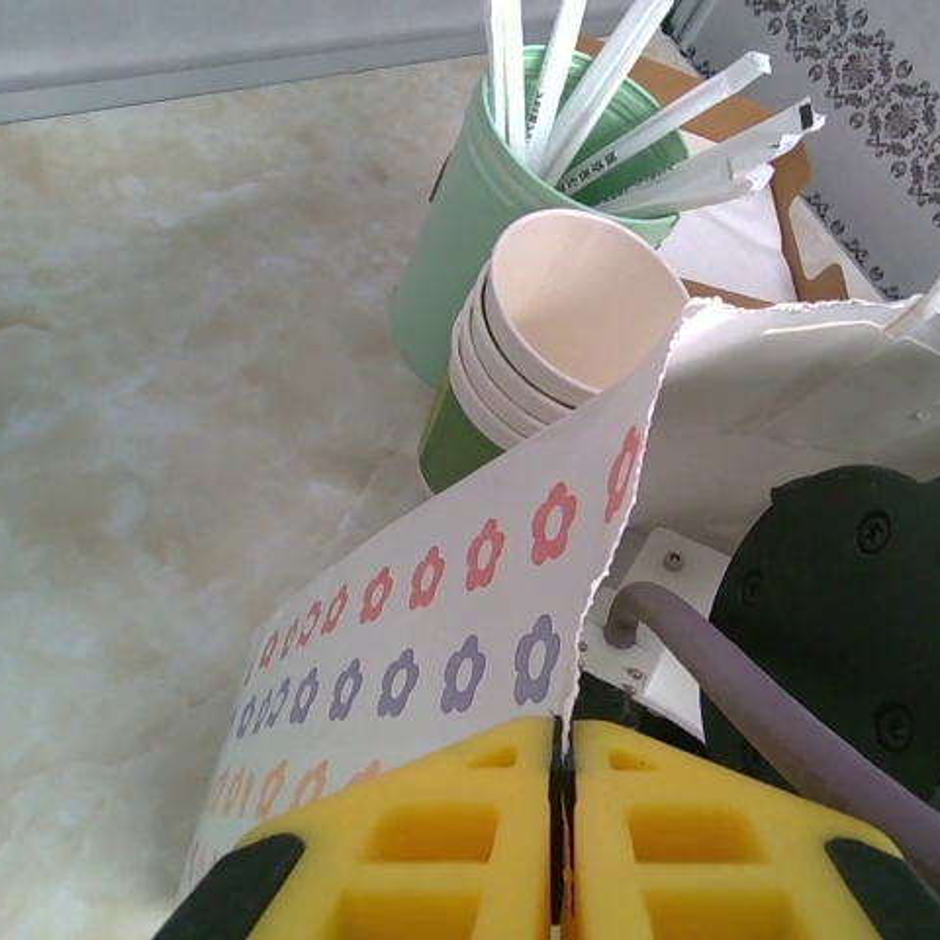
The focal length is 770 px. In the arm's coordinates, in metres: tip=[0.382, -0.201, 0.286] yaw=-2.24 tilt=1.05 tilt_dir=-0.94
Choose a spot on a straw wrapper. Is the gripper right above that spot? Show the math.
Straw wrapper: pixel (645, 138)
Where the gripper would land: (275, 873)
Offset right in the picture ≈ 0.091 m
Offset up in the picture ≈ 0.310 m
Picture right, in the arm's axes = (cos(yaw), sin(yaw)) = (cos(-2.24), sin(-2.24)) = (-0.620, -0.784)
Picture up, in the arm's axes = (-sin(yaw), cos(yaw)) = (0.784, -0.620)
Move = offset right × picture right + offset up × picture up = 0.091 × (-0.620, -0.784) + 0.310 × (0.784, -0.620) = (0.187, -0.264) m
Target = tip + move = (0.382, -0.201) + (0.187, -0.264) = (0.569, -0.465) m
Distance to move = √(0.187² + (-0.264)²) = 0.324 m
Lined up (within 0.02 m)? 0.324 ≥ 0.02, so no
